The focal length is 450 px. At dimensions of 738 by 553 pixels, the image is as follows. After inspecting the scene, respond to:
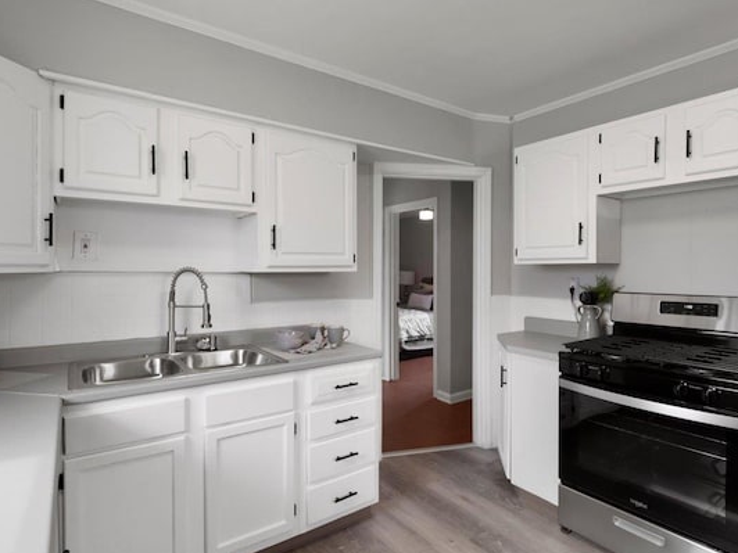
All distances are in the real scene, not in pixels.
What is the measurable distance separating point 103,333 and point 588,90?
3.05m

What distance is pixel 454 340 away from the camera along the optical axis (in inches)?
171

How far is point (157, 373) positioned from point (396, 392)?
295cm

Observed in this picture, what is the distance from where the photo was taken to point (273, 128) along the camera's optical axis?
2275 millimetres

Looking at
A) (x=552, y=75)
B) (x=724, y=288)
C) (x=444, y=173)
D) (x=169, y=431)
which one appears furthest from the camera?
(x=444, y=173)

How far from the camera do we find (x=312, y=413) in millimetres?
2118

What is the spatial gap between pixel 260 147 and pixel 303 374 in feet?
3.68

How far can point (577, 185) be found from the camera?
2.56 m

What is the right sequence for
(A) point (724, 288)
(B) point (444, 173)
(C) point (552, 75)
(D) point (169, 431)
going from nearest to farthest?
(D) point (169, 431) → (A) point (724, 288) → (C) point (552, 75) → (B) point (444, 173)

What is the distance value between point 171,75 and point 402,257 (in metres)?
6.41

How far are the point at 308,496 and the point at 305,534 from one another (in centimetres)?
23

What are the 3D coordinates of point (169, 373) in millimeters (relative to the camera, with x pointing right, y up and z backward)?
(-945, -462, -2136)

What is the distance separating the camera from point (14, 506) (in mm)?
784

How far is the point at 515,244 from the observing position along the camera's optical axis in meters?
2.93

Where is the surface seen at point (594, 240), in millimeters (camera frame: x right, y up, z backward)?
(1250, 199, -2495)

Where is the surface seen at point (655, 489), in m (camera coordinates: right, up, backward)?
(1.21, -0.90, -1.88)

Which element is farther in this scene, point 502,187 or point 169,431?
point 502,187

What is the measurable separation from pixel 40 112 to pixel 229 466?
155 cm

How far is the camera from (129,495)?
1643 mm

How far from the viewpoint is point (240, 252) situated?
240 cm

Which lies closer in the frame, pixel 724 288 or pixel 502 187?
pixel 724 288

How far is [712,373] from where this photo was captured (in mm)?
1699

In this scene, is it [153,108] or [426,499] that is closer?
[153,108]
